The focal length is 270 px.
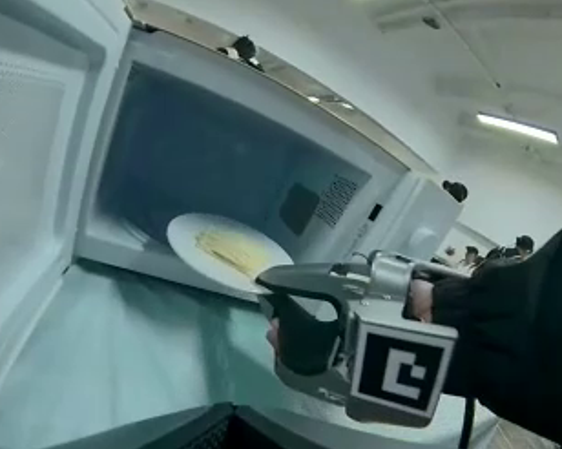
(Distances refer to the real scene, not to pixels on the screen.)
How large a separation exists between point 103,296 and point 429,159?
6.20 meters

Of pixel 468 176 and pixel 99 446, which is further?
pixel 468 176

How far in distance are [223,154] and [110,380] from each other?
1.399 ft

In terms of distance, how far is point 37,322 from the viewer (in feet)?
0.52

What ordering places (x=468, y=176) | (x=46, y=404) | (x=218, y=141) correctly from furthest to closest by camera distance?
(x=468, y=176)
(x=218, y=141)
(x=46, y=404)

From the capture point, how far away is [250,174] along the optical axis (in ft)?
1.73

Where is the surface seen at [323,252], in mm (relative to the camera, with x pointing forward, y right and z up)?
(354, 55, -36)

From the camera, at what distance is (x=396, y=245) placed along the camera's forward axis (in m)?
0.34

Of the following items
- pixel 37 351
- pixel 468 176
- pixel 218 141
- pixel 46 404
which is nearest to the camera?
pixel 46 404

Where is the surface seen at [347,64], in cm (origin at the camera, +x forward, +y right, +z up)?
(413.0, 107.1, 249.0)

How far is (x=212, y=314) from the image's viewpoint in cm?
29.8

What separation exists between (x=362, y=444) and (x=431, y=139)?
615.8cm

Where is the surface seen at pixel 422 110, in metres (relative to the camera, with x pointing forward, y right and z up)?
(4.868, 2.610, 2.133)

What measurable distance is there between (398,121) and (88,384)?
556.4 centimetres

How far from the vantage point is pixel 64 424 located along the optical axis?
0.11 meters

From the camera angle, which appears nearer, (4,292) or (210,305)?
(4,292)

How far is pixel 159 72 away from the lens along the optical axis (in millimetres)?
219

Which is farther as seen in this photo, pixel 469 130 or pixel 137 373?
pixel 469 130

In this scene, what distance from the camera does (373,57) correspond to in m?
4.19

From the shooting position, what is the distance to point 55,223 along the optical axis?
178mm

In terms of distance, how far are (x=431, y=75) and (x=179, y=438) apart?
598.0 centimetres

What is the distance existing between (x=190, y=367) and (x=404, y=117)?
555.8cm

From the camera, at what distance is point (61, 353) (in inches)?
5.87
